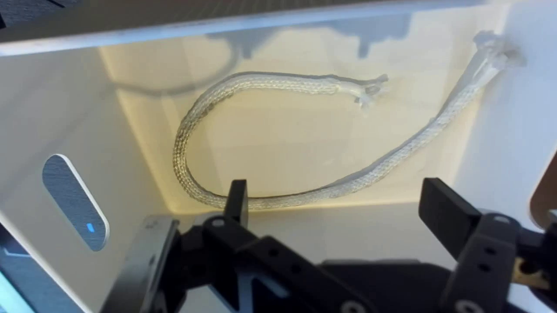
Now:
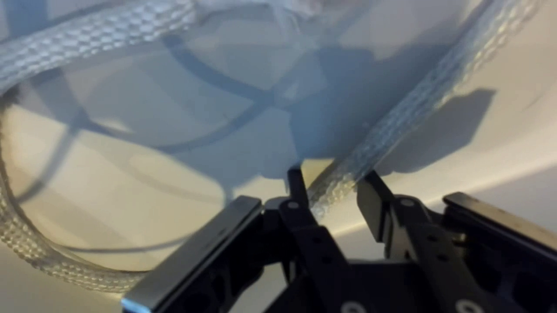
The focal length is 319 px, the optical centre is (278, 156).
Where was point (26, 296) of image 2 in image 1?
[142, 188]
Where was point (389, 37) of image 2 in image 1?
[382, 129]
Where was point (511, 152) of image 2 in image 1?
[408, 190]
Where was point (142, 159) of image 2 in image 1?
[260, 138]
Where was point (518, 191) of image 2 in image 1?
[406, 209]
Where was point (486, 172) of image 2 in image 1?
[396, 196]
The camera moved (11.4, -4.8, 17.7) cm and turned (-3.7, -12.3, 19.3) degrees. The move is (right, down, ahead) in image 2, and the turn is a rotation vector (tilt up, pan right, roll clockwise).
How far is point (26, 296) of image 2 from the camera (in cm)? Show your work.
Match in image 1: (142, 188)
Lens distortion: small
Corrected for the turn = (142, 188) rotated by (3.7, 12.3, -19.3) degrees = (230, 196)
Shift in x = 230 - 26 = 204 px
Pixels from centre = 230 - 278 = -48 px
Depth = (focal length * move right - pixels from centre * move ahead) / shift = (319 * 11.4 - (-48) * 17.7) / 204 = (3636.6 - (-849.6)) / 204 = 4486.2 / 204 = 22.0 cm
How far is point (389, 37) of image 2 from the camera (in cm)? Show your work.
Match in image 1: (382, 129)
Lens distortion: small
Corrected for the turn = (382, 129) rotated by (3.7, 12.3, -19.3) degrees = (444, 56)
Shift in x = 444 - 389 = 55 px
Pixels from centre = 444 - 278 = 166 px
Depth = (focal length * move right - pixels from centre * move ahead) / shift = (319 * 11.4 - 166 * 17.7) / 55 = (3636.6 - 2938.2) / 55 = 698.4 / 55 = 12.7 cm
